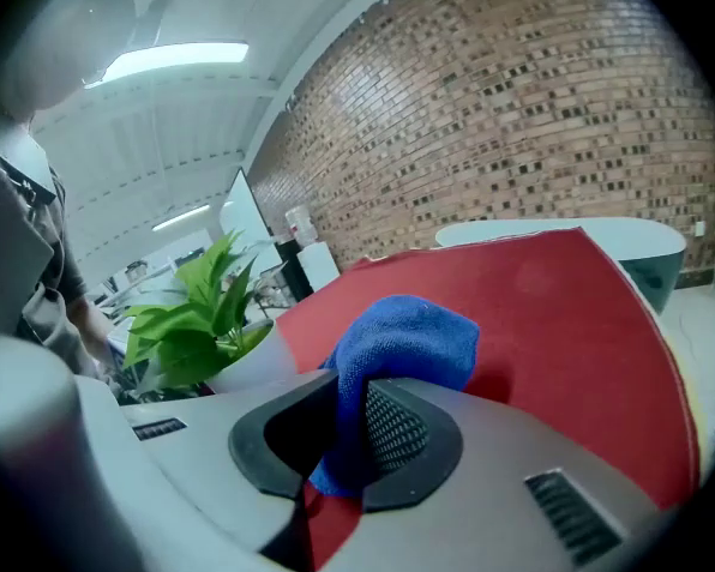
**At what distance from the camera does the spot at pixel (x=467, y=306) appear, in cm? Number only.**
23.4

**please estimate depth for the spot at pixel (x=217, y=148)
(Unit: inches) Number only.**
94.8

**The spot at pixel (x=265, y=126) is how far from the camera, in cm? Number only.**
207.1

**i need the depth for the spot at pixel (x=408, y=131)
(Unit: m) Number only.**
1.160

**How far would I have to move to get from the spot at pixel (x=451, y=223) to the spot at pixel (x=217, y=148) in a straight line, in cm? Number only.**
422.7

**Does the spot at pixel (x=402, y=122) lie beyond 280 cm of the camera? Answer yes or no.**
No

